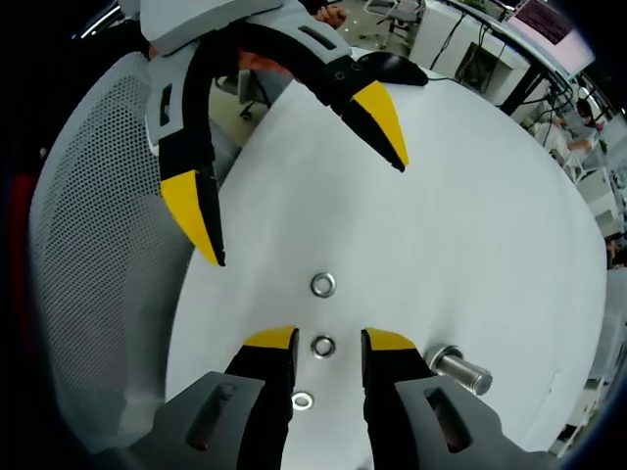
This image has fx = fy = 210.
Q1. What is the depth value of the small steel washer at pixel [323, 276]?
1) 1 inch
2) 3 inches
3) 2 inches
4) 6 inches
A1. 4) 6 inches

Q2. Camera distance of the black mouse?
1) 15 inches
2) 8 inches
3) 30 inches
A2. 2) 8 inches

